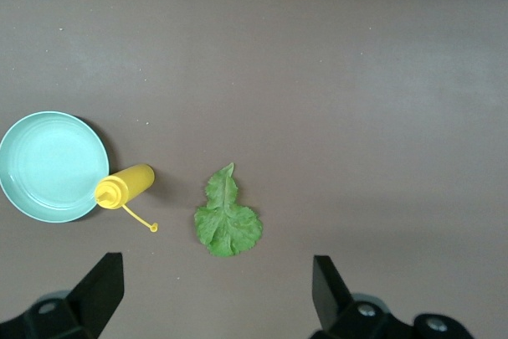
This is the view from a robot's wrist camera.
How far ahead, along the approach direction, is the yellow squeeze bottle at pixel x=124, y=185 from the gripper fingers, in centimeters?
28.9cm.
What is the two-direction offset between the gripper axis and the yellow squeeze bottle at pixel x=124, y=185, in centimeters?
15.2cm to the left / 3.1cm down.
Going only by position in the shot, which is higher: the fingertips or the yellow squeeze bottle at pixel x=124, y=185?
The yellow squeeze bottle at pixel x=124, y=185.
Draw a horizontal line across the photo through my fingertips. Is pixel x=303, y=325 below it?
Yes.
